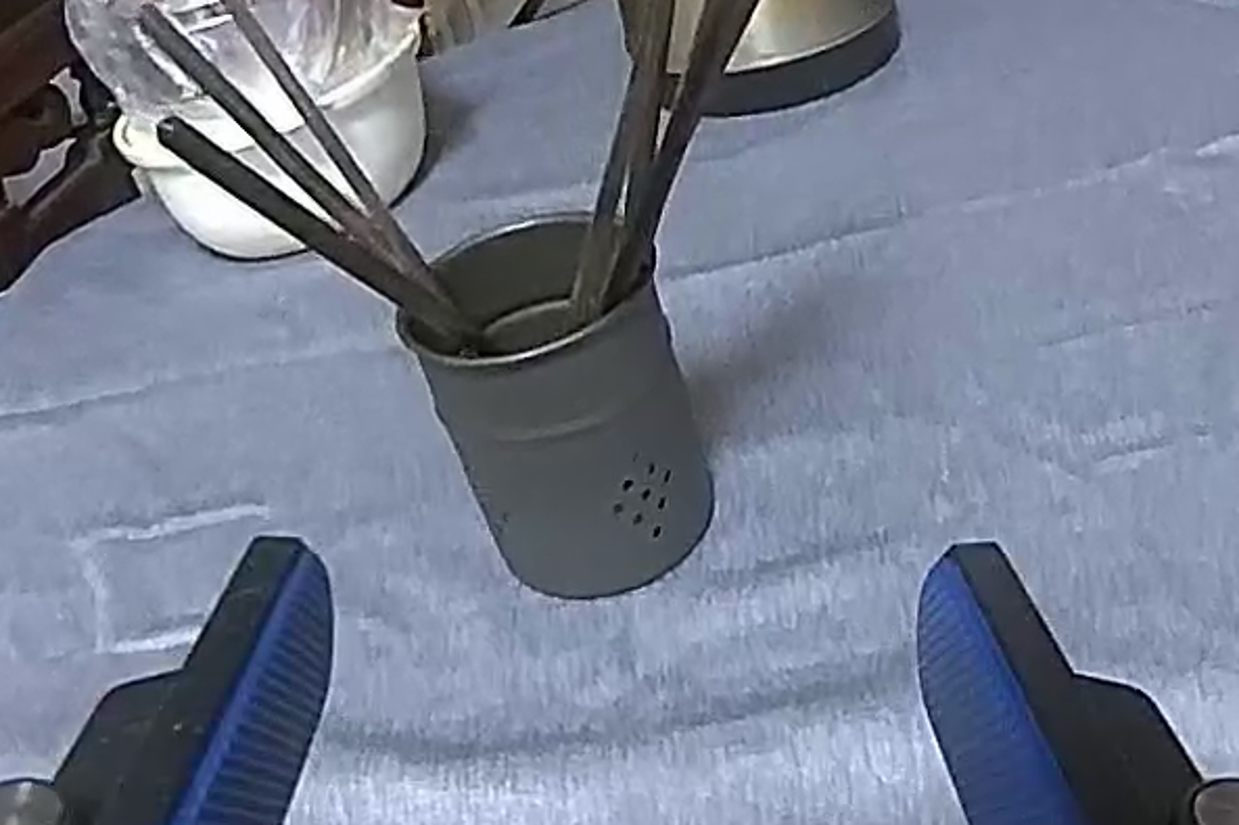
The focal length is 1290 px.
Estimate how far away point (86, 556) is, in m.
0.478
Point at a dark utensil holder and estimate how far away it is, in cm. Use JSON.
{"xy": [586, 460], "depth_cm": 37.2}
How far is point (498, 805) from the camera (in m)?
0.329
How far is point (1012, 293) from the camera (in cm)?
48.1
